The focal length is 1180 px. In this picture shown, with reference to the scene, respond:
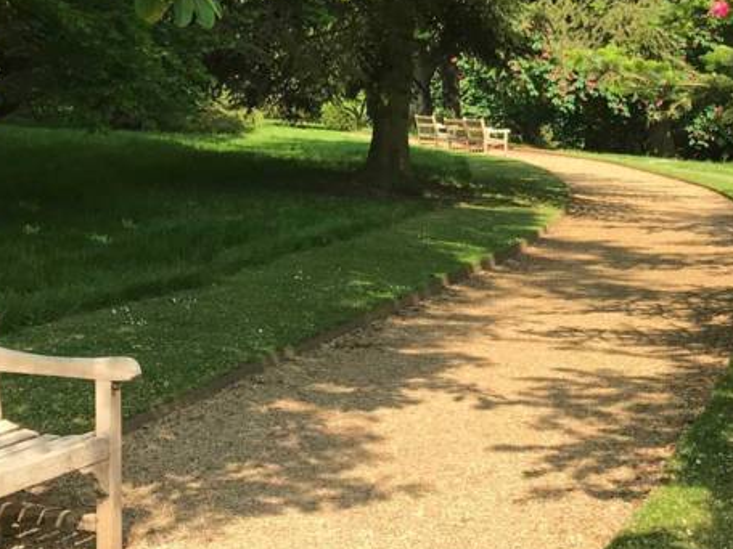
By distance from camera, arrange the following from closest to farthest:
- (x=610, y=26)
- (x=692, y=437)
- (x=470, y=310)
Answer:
(x=692, y=437) → (x=470, y=310) → (x=610, y=26)

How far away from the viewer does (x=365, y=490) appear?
5970mm

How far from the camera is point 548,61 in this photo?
1858 cm

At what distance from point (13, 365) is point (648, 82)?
790 cm

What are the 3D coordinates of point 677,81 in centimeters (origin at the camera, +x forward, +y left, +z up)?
(1010, -274, 170)

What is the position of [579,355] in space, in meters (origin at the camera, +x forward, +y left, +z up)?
(8.85, -1.61, -0.60)

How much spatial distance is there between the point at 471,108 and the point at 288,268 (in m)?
25.8

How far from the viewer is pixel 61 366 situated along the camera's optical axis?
511 centimetres

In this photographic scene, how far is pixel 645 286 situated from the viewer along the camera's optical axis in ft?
38.9

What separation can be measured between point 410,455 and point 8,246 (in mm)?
6505

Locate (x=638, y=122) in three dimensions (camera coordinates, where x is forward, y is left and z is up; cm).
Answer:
(3512, -831, 463)

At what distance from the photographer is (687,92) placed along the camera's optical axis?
36.4 feet

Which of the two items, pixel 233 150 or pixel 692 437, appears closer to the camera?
pixel 692 437

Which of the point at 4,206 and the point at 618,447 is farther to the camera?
the point at 4,206

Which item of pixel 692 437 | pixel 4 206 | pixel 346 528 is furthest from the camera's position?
pixel 4 206

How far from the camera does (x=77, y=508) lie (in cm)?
555

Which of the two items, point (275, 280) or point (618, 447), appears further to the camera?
point (275, 280)

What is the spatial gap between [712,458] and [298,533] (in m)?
2.24

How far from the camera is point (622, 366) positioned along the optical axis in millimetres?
8509

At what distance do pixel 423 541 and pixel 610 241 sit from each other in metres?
10.3

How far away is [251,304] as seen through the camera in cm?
978

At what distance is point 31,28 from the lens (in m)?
14.3

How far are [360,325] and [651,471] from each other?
3.81 m
